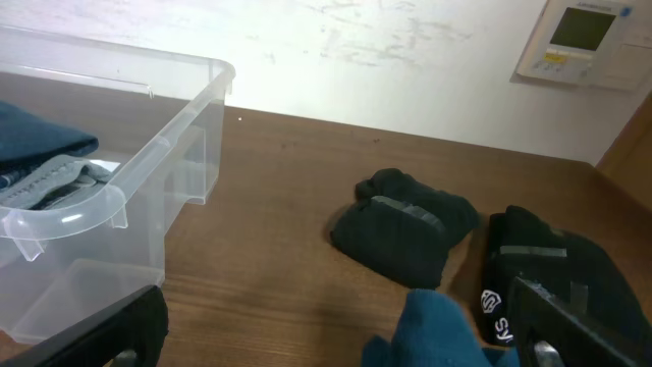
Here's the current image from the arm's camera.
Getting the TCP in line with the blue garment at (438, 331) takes six centimetres to the right and six centimetres down.
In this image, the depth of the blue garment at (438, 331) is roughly sixteen centimetres.
